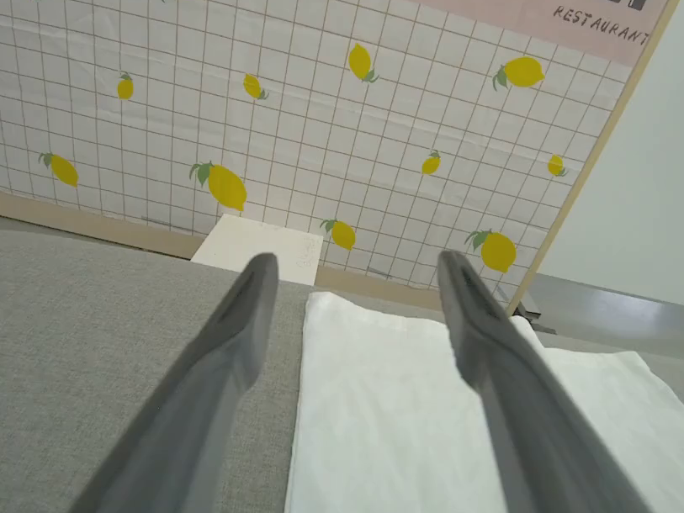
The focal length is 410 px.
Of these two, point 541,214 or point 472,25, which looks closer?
point 472,25

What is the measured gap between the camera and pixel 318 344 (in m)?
0.312

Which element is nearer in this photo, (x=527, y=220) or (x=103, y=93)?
(x=103, y=93)

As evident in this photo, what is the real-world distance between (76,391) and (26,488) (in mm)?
57

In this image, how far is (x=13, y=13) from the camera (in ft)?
2.270

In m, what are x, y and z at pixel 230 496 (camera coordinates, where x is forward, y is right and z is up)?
(0.206, -0.055, -0.118)

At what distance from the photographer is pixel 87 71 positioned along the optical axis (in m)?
0.744

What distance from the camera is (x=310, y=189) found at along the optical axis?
85.1 cm

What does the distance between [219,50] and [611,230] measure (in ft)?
3.402

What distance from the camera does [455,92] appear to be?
737mm

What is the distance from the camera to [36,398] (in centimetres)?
22.7

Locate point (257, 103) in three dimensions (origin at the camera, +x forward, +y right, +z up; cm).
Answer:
(76.3, -16.0, 29.0)

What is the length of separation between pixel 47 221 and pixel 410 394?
0.974 meters

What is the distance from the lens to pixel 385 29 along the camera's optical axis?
0.689 m

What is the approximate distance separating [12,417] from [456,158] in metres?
0.759

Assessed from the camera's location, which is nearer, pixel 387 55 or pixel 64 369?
pixel 64 369

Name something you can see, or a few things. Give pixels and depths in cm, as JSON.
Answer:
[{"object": "white cloth", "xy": [394, 437], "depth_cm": 25.6}]

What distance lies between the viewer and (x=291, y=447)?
0.236 m
